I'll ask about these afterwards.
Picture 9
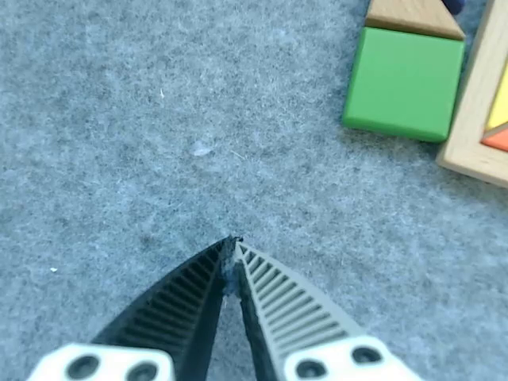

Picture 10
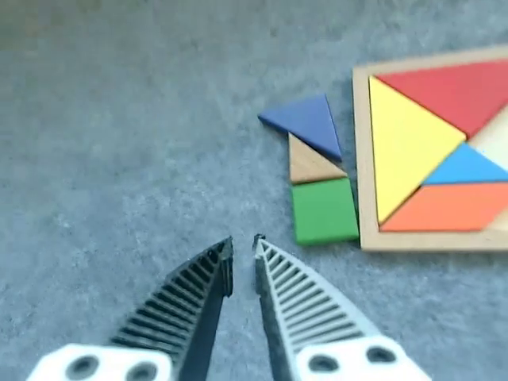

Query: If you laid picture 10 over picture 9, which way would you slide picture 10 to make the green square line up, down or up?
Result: up
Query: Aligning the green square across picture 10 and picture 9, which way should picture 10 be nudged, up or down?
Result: up
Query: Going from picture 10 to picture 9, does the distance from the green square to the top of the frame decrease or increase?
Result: decrease
